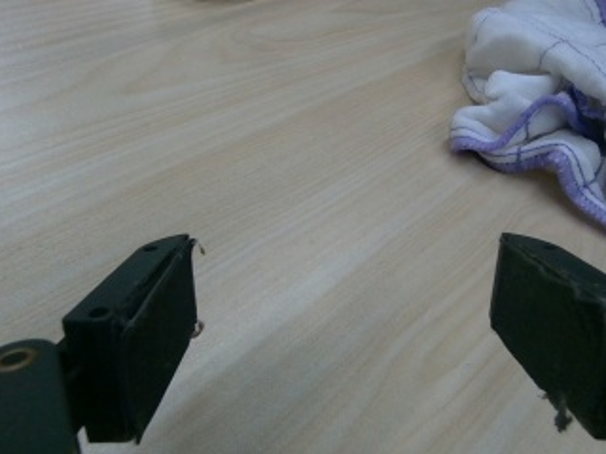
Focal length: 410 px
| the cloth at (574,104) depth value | 19.1 cm |
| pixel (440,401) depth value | 13.2 cm |
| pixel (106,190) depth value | 15.7 cm |
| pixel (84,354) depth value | 6.3 cm |
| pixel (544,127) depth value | 19.5 cm |
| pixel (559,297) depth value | 7.3 cm |
